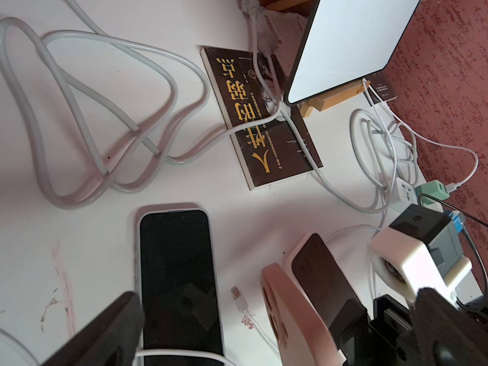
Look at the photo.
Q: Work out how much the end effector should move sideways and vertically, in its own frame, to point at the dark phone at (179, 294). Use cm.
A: left by 9.2 cm, down by 14.9 cm
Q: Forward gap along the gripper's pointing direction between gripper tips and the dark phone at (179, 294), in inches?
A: 4.4 in
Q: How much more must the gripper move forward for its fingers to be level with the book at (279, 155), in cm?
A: 29.7 cm
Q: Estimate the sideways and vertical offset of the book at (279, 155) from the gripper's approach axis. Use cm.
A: right by 0.3 cm, down by 11.3 cm
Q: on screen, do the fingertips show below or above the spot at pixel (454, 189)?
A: below
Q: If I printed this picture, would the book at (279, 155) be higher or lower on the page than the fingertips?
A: higher
